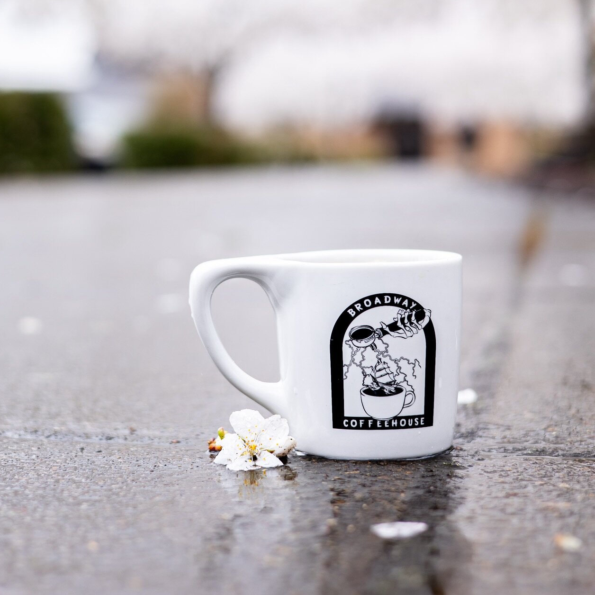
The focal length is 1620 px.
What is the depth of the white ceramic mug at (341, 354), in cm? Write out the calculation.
Endpoints: (191, 315), (461, 315)
True span ≈ 11.7 cm
Span in pixels = 461 − 191 = 270 px
Depth = focal length × true span / span in pixels = 1620 × 11.7 / 270 = 70.2 cm
